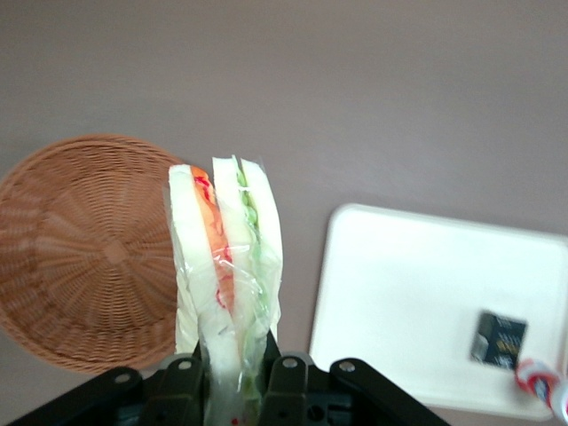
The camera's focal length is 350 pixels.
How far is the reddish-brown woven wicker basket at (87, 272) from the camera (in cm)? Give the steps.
Physical size: about 28.6 cm
Edge pixels: (84, 371), (91, 135)
Size in pixels = sqrt((91 - 84)^2 + (371 - 135)^2) = 236 px
Depth = focal length * physical size / size in pixels = 350 * 28.6 / 236 = 42.4 cm
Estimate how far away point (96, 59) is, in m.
0.467
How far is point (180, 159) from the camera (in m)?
0.474
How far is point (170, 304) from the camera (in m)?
0.457
